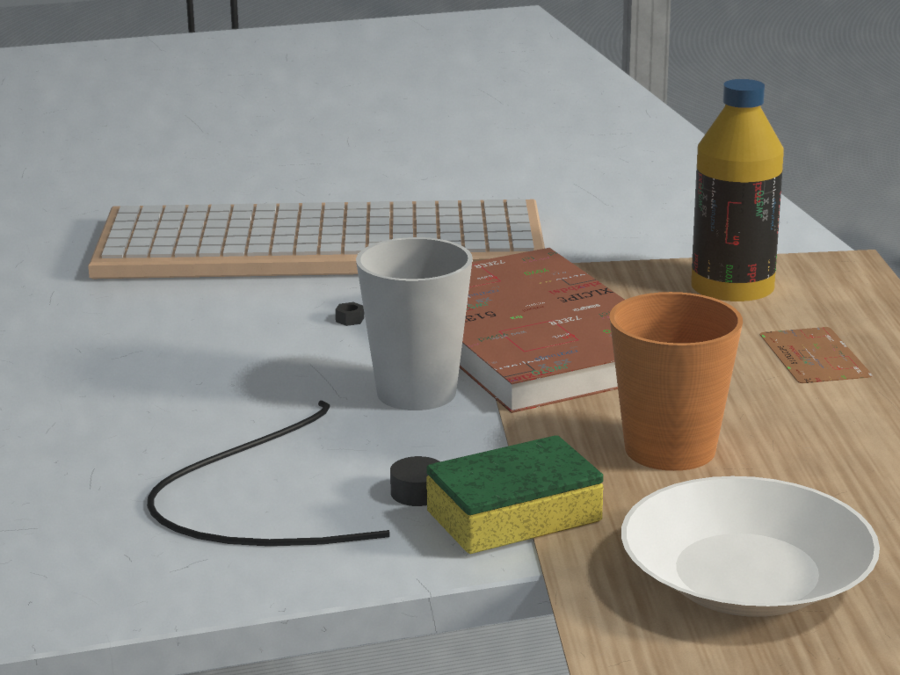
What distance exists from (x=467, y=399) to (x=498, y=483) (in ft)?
0.611

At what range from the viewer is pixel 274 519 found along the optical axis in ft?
3.746

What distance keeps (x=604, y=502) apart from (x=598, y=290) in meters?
0.280

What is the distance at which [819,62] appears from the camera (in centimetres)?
488.1

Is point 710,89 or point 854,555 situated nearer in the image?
point 854,555

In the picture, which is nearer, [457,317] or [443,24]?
[457,317]

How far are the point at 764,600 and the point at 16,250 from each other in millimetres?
761

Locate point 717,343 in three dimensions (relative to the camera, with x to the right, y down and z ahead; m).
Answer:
(0.162, 0.003, 1.147)

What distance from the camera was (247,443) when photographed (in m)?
1.224

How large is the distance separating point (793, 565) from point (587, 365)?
253mm

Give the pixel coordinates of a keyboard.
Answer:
(298, 235)

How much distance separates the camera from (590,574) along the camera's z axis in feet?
3.536

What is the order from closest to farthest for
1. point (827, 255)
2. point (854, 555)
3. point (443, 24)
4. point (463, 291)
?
point (854, 555)
point (463, 291)
point (827, 255)
point (443, 24)

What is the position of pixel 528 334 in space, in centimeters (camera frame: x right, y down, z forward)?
(5.5, -0.2, 132.7)

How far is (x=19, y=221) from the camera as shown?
1.610 metres

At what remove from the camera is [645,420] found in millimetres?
1177

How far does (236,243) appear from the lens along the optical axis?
1.505m

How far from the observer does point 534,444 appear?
115.4 centimetres

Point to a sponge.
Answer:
(514, 493)
